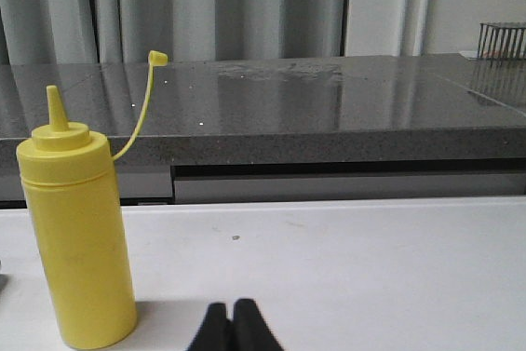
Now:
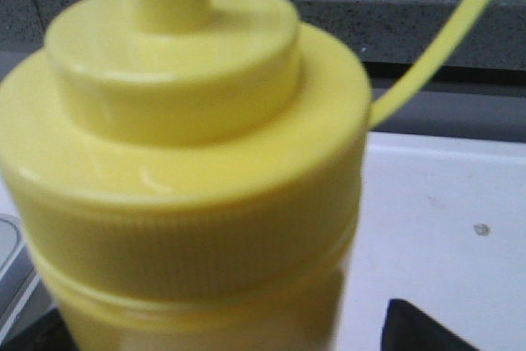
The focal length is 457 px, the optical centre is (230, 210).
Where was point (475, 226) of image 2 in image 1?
[233, 236]
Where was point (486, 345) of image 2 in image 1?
[226, 277]
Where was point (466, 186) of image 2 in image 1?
[233, 222]
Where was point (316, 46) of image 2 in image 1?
[97, 136]
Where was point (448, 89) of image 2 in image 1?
[223, 178]
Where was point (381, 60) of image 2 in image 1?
[183, 164]
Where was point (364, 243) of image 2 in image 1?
[176, 249]
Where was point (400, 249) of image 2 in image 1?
[194, 249]
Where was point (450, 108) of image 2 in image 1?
[227, 188]
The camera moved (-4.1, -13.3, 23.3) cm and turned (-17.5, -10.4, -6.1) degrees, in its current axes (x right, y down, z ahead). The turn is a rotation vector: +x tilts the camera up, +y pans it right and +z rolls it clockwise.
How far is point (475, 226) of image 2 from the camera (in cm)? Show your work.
Match in image 1: (233, 236)
Lens distortion: small
With the camera's turn undone = (233, 236) rotated by (17.5, 10.4, 6.1) degrees = (324, 98)
Parallax in x = 324 - 475 = -151 px
Pixels from centre = 324 - 230 = 94 px
Depth = (focal length * move right - pixels from centre * move ahead) / parallax = (457 * (-4.1) - 94 * 23.3) / (-151) = (-1873.7 - 2190.2) / (-151) = -4063.9 / (-151) = 26.9 cm
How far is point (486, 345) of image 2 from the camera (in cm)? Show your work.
Match in image 1: (226, 277)
Lens distortion: small
With the camera's turn undone = (226, 277) rotated by (17.5, 10.4, 6.1) degrees = (311, 140)
Parallax in y = 140 - 345 = -205 px
Pixels from centre = 140 - 210 = -70 px
Depth = (focal length * move down - pixels from centre * move ahead) / parallax = (457 * (-13.3) - (-70) * 23.3) / (-205) = (-6078.1 - (-1631)) / (-205) = -4447.1 / (-205) = 21.7 cm
